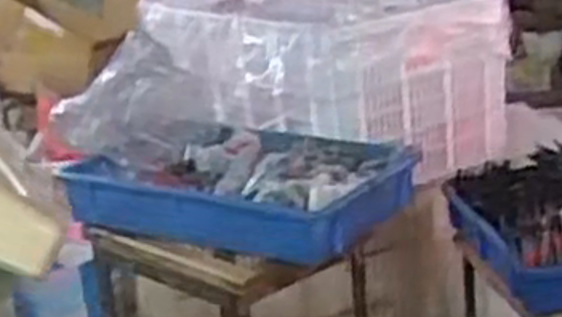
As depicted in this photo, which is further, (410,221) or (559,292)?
(410,221)

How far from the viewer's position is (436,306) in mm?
2075

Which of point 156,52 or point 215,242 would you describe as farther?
point 156,52

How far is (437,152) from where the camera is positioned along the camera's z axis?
6.224 feet

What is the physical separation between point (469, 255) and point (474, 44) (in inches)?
15.31

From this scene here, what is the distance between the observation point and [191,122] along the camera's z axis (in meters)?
1.729

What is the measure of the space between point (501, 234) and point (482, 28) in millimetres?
490

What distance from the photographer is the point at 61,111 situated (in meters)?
1.590

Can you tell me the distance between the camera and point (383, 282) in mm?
2039

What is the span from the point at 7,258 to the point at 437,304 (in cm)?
165.8

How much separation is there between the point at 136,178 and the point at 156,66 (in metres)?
0.241

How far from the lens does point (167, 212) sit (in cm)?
144.3

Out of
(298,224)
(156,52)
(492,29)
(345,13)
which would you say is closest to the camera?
(298,224)

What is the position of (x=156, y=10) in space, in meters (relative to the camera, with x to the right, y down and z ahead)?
(-0.235, -0.279, 2.159)

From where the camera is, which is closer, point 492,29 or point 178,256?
point 178,256

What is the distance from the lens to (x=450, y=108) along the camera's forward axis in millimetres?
1898

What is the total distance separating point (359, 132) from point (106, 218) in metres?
0.503

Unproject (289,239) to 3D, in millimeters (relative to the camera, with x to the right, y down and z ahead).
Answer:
(10, 99, 1371)

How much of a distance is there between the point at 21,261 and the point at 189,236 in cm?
94.3

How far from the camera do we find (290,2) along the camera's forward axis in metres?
2.275

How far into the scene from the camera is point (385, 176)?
55.58 inches

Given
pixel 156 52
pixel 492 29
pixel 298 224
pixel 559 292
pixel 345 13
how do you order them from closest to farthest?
pixel 298 224 < pixel 559 292 < pixel 156 52 < pixel 492 29 < pixel 345 13

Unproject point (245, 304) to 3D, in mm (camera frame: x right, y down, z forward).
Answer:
(-43, 180, 1368)
